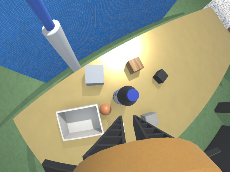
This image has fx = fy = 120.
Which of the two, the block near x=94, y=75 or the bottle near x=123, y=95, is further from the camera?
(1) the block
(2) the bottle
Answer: (1)
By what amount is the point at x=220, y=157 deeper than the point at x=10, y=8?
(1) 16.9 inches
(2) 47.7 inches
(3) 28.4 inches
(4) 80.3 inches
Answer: (3)
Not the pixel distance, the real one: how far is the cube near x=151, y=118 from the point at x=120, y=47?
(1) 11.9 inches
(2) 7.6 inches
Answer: (1)
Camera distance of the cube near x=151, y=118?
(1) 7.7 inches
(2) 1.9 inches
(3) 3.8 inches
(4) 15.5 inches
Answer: (4)
